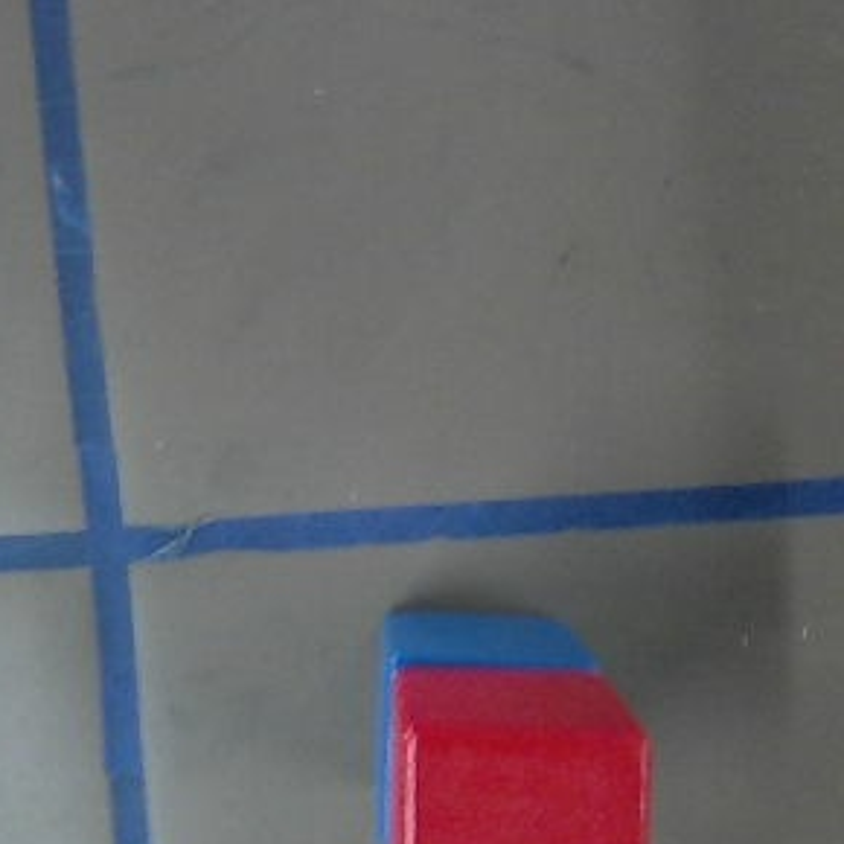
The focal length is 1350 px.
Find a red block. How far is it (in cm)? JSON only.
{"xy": [522, 790], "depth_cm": 26.2}
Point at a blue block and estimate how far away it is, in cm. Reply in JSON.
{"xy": [417, 638], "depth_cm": 32.7}
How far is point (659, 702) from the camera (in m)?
0.359
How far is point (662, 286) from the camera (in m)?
0.345
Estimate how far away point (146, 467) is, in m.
0.352
